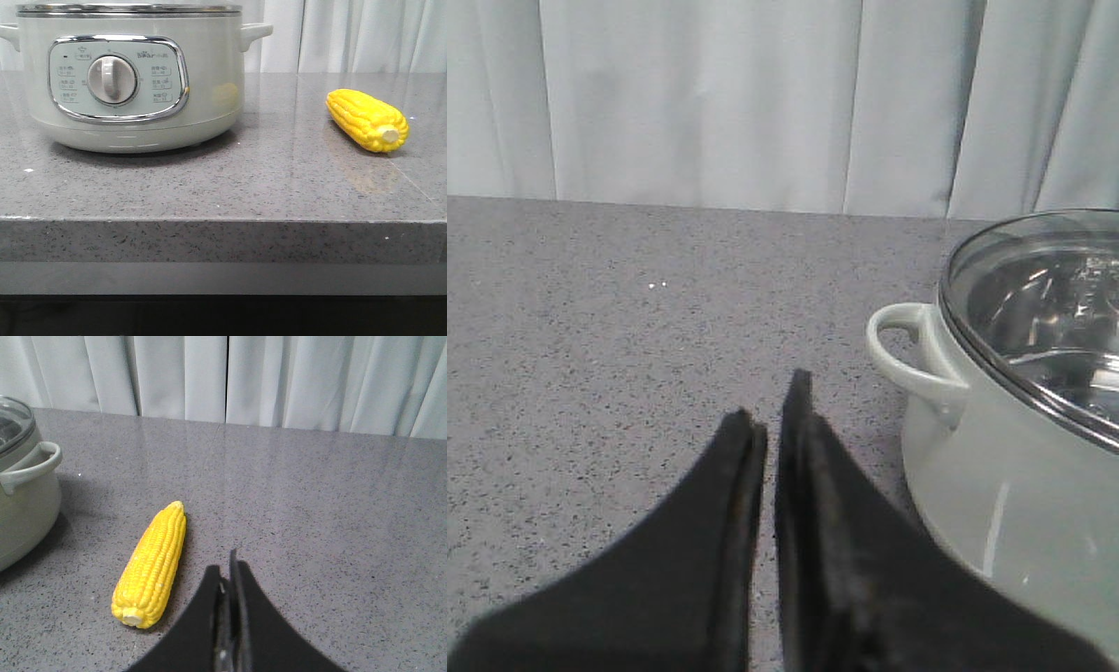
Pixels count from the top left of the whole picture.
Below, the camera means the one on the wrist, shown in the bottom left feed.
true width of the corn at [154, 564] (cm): 4.9
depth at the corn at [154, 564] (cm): 34.2
